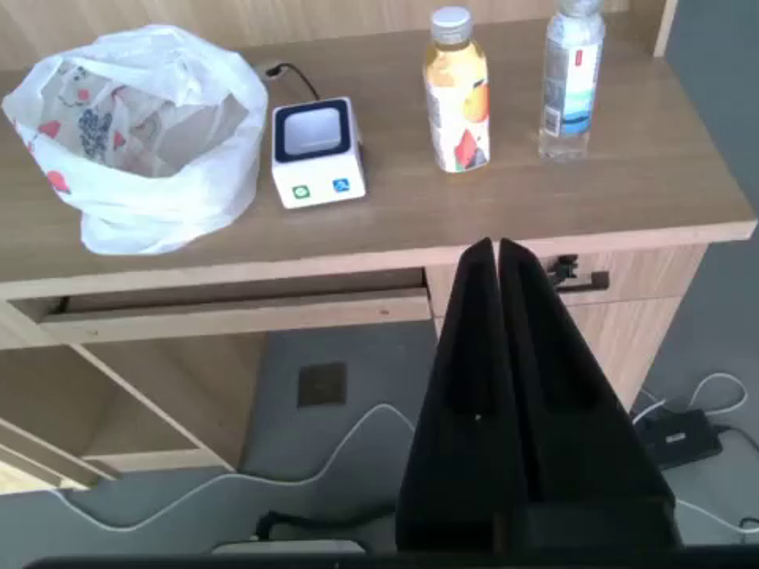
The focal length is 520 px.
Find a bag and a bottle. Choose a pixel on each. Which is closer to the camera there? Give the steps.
Bag: pixel (133, 111), depth ≈ 68.4 cm
Bottle: pixel (454, 62), depth ≈ 50.4 cm
Depths: 50.4 < 68.4
Answer: bottle
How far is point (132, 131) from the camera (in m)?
0.677
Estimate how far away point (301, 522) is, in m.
1.045
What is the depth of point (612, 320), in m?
0.732
